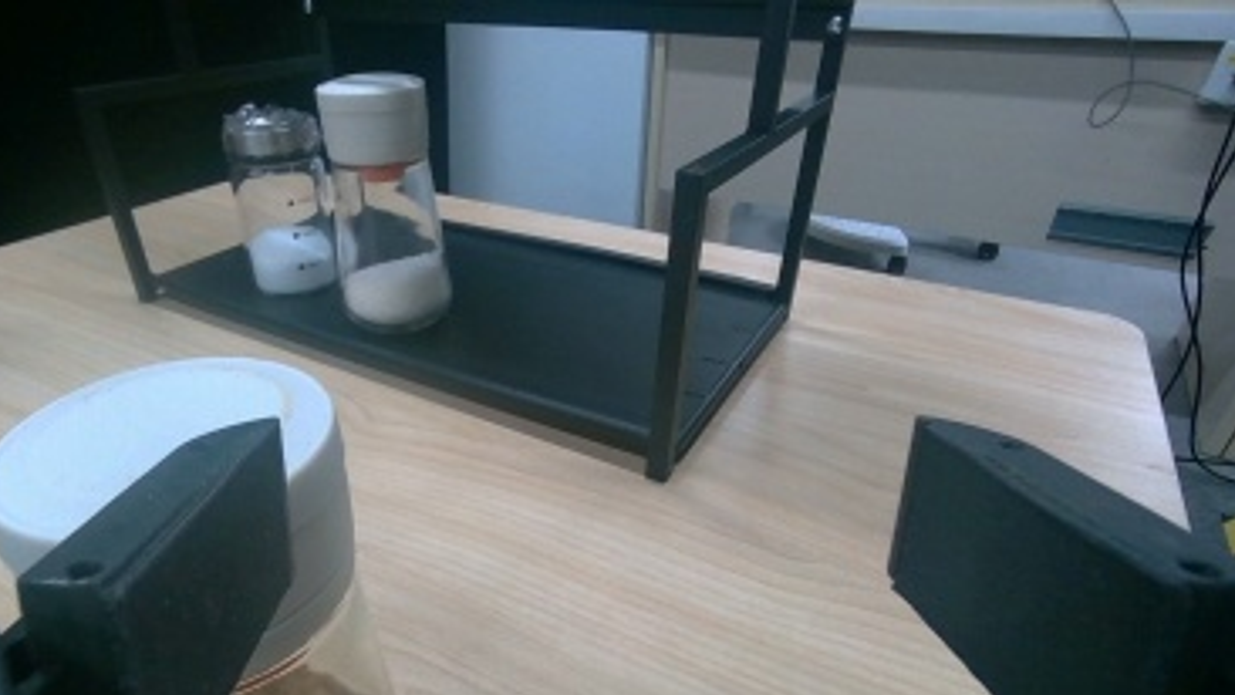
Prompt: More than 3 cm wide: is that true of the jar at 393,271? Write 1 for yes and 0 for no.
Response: 1

